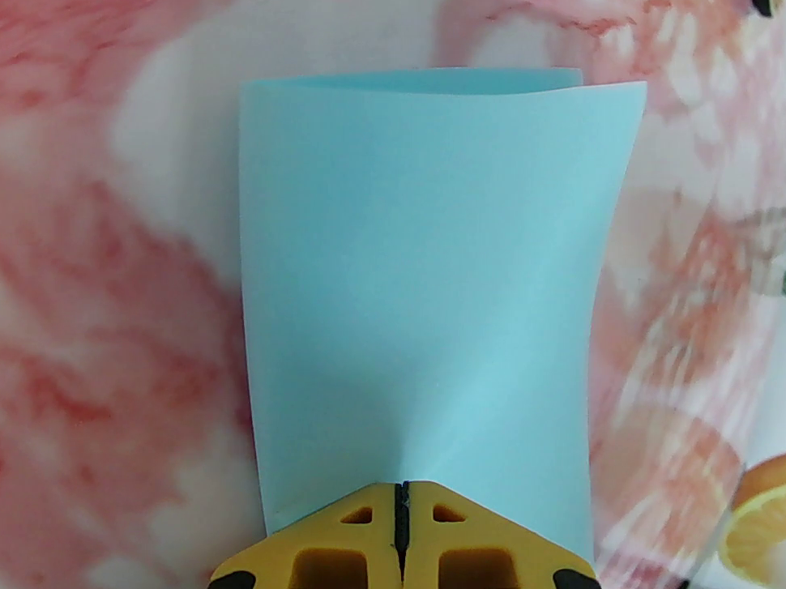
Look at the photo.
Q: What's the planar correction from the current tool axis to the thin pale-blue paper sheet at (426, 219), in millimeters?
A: right 11 millimetres, then up 44 millimetres
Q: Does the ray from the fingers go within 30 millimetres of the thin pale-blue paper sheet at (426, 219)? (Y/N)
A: N
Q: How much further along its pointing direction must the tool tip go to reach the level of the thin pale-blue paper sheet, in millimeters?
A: 20 millimetres
